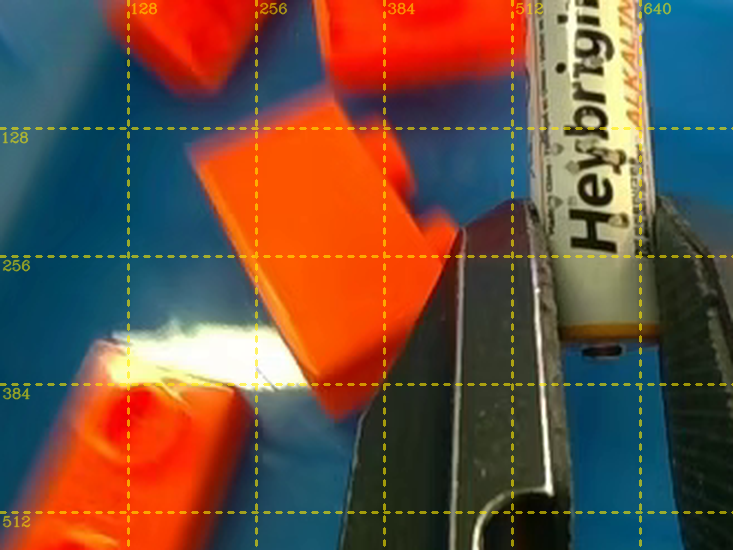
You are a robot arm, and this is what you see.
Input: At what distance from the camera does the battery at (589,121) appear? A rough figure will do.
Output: About 10 cm.
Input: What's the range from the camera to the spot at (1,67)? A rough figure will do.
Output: About 14 cm.
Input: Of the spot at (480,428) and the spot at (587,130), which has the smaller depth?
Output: The spot at (480,428).
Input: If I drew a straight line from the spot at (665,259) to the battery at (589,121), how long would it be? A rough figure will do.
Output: About 2 cm.
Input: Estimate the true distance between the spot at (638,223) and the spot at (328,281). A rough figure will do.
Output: About 4 cm.
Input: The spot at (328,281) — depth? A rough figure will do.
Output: About 11 cm.
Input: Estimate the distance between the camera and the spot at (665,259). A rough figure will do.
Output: About 9 cm.
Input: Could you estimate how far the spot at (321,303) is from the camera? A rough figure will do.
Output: About 11 cm.
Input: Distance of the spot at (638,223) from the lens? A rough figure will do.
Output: About 9 cm.
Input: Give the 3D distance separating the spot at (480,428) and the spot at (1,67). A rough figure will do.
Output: About 11 cm.
